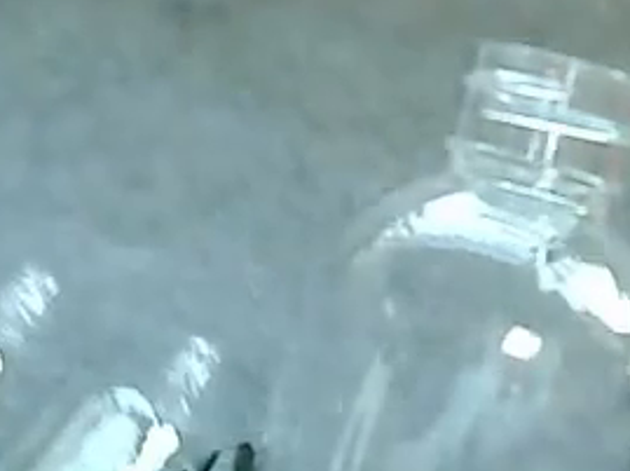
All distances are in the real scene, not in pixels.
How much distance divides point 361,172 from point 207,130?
0.182 ft

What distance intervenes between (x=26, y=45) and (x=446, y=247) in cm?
29.1

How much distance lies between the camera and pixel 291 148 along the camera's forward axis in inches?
13.61

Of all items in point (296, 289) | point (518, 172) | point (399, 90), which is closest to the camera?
point (518, 172)

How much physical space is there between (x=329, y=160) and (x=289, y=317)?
0.071m

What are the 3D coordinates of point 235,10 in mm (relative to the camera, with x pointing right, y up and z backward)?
(-30, 86, -410)

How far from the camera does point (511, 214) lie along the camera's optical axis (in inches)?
5.26

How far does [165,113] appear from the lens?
36.0 centimetres

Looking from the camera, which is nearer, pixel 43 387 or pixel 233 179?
pixel 43 387

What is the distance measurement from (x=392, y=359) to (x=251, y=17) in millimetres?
289

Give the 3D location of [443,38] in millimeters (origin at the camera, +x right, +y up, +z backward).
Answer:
(48, 74, -396)

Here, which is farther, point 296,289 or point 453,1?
point 453,1

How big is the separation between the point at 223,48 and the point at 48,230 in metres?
0.110

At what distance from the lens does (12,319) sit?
288 mm

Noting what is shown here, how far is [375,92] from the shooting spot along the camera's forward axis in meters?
0.369

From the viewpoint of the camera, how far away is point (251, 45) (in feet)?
1.284

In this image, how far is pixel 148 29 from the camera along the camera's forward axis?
0.399 metres

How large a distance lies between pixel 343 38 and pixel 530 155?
271mm

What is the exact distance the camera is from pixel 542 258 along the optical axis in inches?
5.21

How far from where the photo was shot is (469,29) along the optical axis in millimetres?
401

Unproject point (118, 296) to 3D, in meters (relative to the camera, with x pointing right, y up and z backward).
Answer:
(-0.054, -0.017, -0.295)

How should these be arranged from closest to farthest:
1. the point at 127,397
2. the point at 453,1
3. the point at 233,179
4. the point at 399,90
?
the point at 127,397 < the point at 233,179 < the point at 399,90 < the point at 453,1
